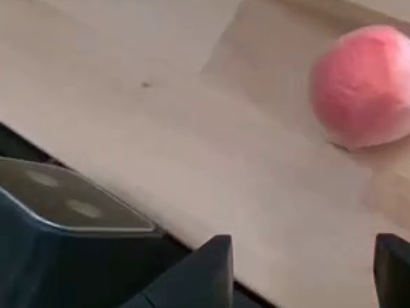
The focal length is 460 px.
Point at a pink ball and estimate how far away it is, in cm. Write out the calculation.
Position in the image: (369, 86)
Opposite edges: (353, 32), (381, 144)
Size in the image = √((381 - 353)² + (144 - 32)²) = 115 px
Physical size ≈ 3.0 cm
Depth = focal length · physical size / size in the image = 460 · 3.0 / 115 = 12.0 cm
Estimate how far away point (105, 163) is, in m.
0.16
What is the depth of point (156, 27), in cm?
16.9
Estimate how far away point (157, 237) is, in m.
0.14
